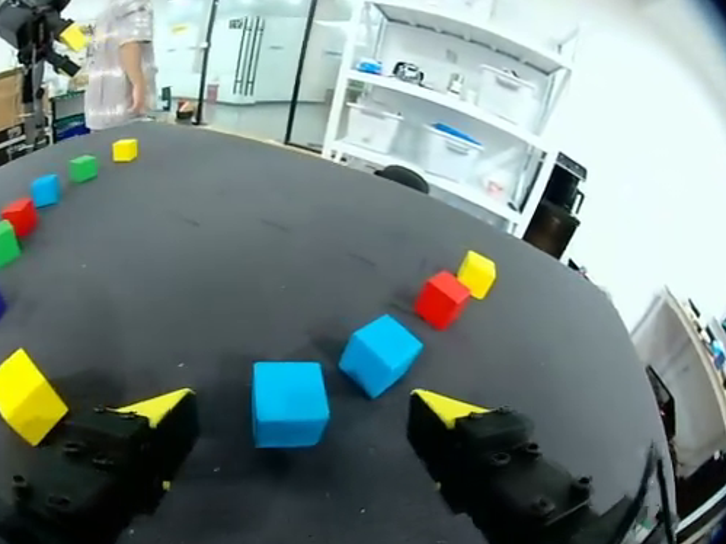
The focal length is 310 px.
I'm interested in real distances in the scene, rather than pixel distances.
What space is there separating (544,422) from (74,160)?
22.76 inches

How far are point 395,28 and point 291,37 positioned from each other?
2.135 meters

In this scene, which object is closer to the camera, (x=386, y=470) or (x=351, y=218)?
(x=386, y=470)

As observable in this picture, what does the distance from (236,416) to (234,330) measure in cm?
5.8

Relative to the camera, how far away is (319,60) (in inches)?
112.18

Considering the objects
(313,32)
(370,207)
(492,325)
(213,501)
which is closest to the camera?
(213,501)

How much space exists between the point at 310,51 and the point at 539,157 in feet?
8.843

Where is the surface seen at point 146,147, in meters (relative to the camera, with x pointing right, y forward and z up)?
(-0.371, 0.412, 0.231)

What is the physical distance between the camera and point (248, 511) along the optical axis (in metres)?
0.091

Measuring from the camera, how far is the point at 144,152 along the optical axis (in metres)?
0.390

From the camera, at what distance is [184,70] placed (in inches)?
129.61

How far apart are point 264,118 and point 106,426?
4.241m

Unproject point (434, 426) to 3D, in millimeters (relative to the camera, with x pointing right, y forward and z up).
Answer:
(24, 88, -49)

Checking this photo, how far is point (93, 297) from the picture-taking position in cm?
14.6

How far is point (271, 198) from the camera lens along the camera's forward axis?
0.336 m

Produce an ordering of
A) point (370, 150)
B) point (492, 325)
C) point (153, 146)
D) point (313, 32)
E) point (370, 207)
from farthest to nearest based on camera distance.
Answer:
point (313, 32)
point (370, 150)
point (153, 146)
point (370, 207)
point (492, 325)

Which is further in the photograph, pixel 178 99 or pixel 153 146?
pixel 178 99

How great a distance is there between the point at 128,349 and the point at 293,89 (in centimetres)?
392.9

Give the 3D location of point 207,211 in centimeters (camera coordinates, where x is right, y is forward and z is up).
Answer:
(-15.4, 27.7, 6.3)

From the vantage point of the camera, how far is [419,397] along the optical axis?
10.0 centimetres

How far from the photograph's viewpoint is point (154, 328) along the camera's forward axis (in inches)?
5.88

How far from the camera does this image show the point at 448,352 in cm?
21.0

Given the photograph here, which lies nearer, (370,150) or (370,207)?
(370,207)
